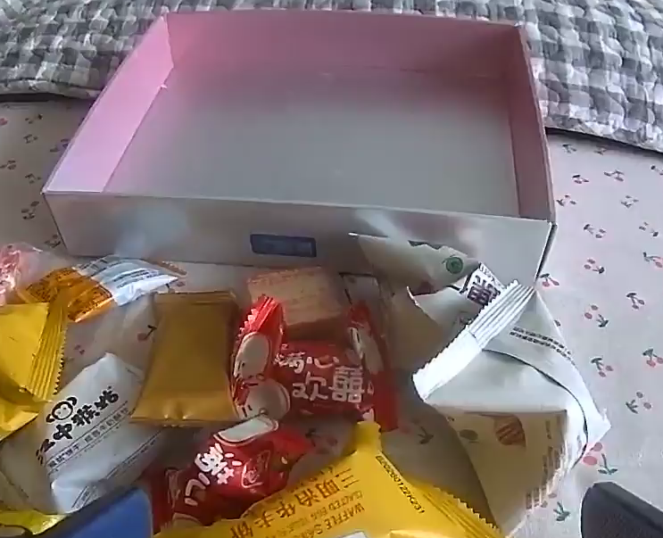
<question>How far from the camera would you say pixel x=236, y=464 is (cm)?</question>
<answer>20.8 cm.</answer>
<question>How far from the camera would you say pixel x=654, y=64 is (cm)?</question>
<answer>44.3 cm.</answer>
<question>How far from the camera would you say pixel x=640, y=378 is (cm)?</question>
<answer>28.3 cm.</answer>
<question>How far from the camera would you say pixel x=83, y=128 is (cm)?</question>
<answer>35.0 cm.</answer>
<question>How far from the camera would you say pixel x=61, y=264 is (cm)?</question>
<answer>34.2 cm.</answer>
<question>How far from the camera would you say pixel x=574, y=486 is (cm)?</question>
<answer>23.9 cm.</answer>
